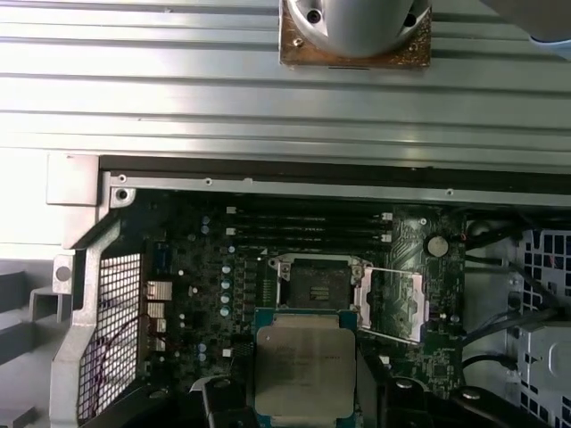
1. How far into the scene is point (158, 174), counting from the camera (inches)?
About 8.0 inches from the camera.
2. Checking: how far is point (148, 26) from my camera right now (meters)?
Maybe 0.382 meters.
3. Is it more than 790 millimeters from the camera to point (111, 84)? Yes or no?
No.
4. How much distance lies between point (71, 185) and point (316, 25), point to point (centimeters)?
Around 26.9 centimeters.
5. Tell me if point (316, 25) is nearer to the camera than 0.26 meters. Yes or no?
No.
